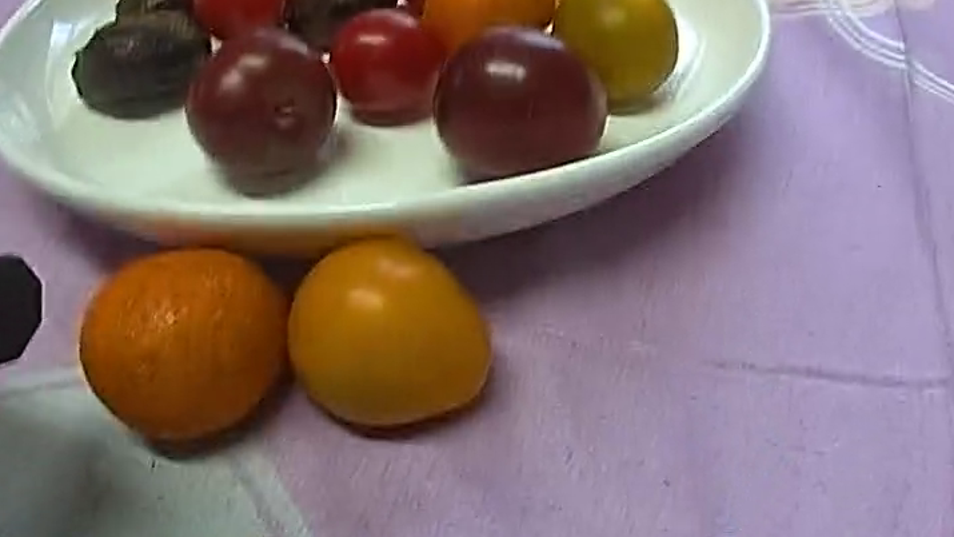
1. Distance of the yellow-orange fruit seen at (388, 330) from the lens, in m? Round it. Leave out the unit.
0.16
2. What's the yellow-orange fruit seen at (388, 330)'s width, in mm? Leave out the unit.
39
